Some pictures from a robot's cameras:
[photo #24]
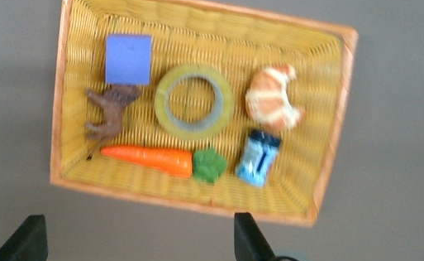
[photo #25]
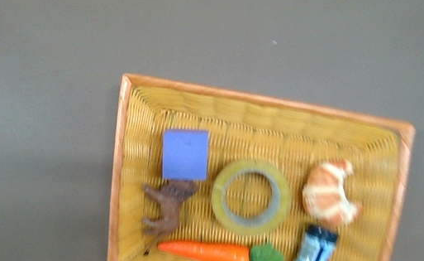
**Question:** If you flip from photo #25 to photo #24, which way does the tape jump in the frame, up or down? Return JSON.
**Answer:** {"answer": "up"}

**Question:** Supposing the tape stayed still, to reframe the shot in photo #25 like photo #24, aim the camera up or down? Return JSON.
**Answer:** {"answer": "down"}

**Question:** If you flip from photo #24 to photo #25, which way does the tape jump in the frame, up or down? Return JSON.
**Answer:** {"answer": "down"}

